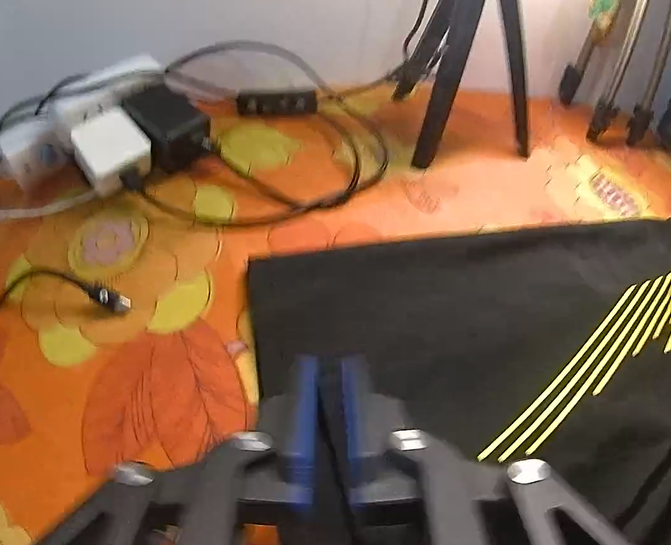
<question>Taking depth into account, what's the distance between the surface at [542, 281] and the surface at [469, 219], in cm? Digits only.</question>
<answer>6.4</answer>
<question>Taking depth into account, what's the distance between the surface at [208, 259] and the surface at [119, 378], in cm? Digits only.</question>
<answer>8.4</answer>
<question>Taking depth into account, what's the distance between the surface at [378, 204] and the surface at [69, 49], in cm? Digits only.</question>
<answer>31.5</answer>
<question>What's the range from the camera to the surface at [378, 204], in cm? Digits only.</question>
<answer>24.5</answer>
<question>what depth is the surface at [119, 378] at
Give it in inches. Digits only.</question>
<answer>6.5</answer>
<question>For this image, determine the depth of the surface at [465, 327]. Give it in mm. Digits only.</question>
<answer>184</answer>
